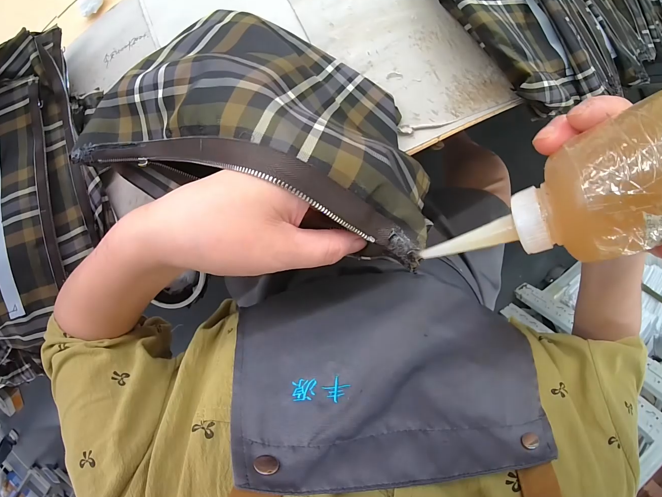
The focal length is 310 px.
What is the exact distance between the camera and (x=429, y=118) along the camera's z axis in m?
0.304

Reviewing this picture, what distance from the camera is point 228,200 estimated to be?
0.459 ft

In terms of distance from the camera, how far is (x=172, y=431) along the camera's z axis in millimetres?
161

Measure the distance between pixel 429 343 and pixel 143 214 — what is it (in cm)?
21.8

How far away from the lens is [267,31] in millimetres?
220

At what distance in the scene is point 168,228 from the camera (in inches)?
5.45

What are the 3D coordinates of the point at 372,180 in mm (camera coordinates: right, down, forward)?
(22, -36, 163)

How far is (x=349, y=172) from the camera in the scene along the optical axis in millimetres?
157

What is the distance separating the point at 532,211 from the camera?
11.6 cm

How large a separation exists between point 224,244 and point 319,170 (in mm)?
58

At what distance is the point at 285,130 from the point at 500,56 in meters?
0.250

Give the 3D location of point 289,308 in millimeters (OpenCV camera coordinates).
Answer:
(-34, 50, 255)

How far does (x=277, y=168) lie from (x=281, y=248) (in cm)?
3.9

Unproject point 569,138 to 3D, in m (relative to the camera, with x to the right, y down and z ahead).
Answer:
(0.105, -0.046, 0.101)

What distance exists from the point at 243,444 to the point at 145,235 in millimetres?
134

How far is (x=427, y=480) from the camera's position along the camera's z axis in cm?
12.7

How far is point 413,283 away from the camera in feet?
0.831
